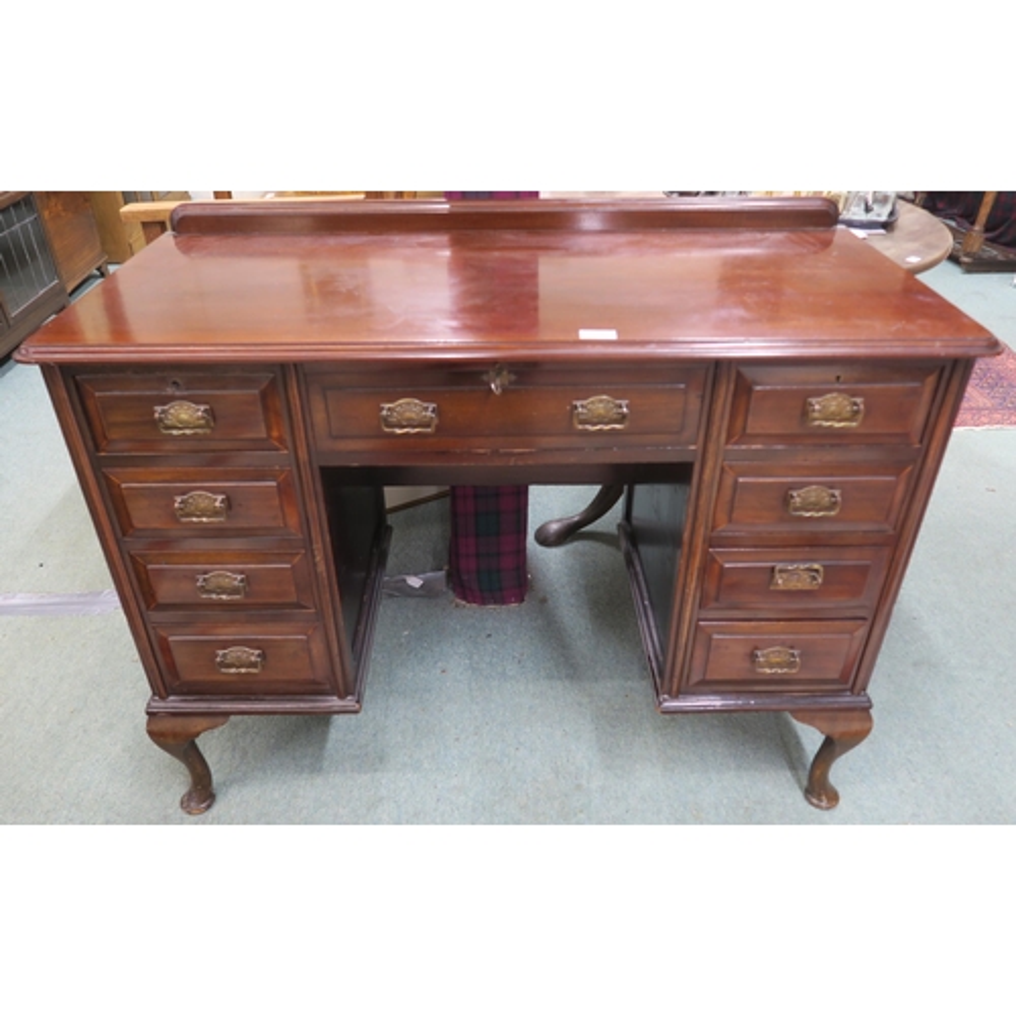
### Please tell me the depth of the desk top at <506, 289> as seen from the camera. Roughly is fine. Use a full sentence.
Relative to the camera, the desk top at <506, 289> sits at a depth of 155 centimeters.

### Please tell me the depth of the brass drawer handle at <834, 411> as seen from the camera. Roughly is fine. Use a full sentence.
Relative to the camera, the brass drawer handle at <834, 411> sits at a depth of 145 centimeters.

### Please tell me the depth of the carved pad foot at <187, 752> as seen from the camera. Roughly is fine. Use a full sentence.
Relative to the camera, the carved pad foot at <187, 752> sits at a depth of 176 centimeters.

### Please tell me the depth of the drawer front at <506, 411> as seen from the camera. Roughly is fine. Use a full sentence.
Relative to the camera, the drawer front at <506, 411> sits at a depth of 146 centimeters.

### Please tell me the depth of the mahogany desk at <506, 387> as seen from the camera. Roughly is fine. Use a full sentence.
Relative to the camera, the mahogany desk at <506, 387> sits at a depth of 144 centimeters.

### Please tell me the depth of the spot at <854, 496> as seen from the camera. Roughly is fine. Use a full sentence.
Relative to the camera, the spot at <854, 496> sits at a depth of 152 centimeters.

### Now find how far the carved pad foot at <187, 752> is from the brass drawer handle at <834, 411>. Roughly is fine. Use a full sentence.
The real-world distance between the brass drawer handle at <834, 411> and the carved pad foot at <187, 752> is approximately 109 centimeters.

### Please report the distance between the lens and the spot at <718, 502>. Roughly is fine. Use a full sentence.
The depth at the spot at <718, 502> is 153 centimeters.

